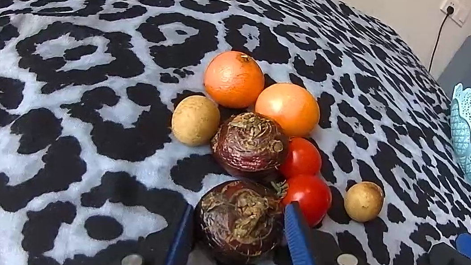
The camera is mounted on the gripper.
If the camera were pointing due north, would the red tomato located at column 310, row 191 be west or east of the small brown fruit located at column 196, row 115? East
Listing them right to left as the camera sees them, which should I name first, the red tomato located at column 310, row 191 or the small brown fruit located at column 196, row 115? The red tomato
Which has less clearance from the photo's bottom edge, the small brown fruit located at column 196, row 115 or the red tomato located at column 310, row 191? The red tomato
